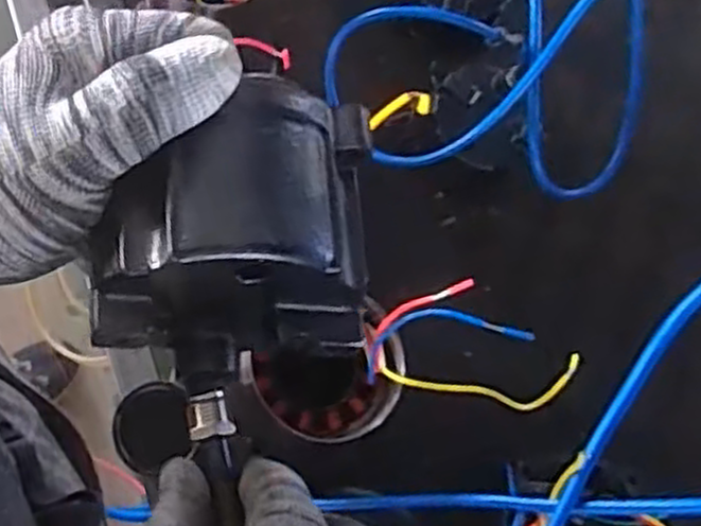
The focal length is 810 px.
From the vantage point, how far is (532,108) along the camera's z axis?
673 mm

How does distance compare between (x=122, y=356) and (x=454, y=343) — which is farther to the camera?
(x=454, y=343)

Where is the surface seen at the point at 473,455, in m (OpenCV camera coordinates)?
(0.091, 0.150, 0.690)

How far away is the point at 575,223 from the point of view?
76.9cm

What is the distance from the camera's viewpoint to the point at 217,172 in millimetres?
245

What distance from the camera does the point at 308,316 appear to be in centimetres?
27.6

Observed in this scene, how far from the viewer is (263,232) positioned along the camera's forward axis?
0.792 ft

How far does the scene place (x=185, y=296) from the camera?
283 millimetres

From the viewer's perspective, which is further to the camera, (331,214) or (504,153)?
(504,153)

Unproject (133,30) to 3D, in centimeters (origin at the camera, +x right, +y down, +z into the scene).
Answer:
(-6.9, -7.4, 24.5)

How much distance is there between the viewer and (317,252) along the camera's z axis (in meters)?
0.25

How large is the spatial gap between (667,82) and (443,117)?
260 millimetres

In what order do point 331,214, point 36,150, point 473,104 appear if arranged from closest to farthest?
point 36,150, point 331,214, point 473,104

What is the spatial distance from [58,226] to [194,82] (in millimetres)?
62

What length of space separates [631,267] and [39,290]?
943 mm

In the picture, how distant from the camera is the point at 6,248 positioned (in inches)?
9.51

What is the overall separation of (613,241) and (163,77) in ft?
2.01

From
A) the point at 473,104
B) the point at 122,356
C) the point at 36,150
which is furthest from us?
the point at 473,104

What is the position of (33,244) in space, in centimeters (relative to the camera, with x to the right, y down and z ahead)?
(-9.9, -0.5, 24.2)

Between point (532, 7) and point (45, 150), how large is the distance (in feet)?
1.74

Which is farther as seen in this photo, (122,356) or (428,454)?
(428,454)

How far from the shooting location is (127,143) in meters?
0.23

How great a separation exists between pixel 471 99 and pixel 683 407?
1.009 ft
